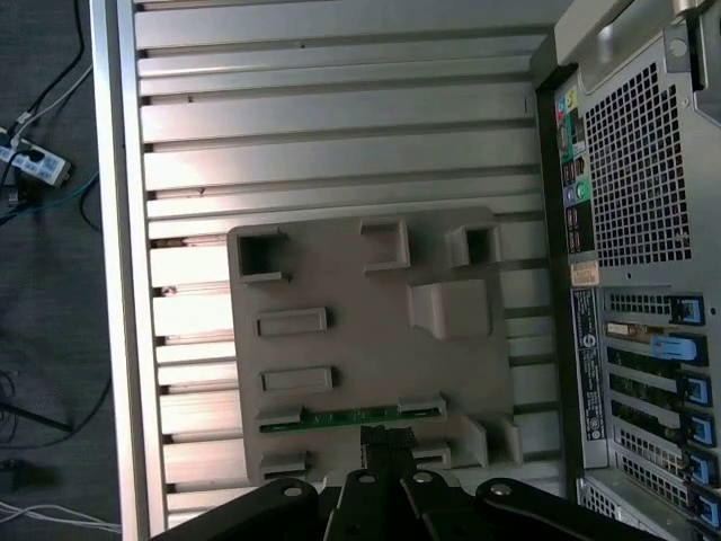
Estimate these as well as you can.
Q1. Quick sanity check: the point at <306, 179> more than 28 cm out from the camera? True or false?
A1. true

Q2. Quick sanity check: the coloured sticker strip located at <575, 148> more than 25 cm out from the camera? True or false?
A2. true

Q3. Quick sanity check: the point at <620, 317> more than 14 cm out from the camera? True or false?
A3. true

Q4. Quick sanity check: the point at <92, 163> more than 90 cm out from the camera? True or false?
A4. true

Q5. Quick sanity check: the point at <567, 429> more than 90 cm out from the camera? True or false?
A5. false

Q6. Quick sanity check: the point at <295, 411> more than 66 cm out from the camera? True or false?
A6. false

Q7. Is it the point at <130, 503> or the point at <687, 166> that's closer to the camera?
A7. the point at <687, 166>

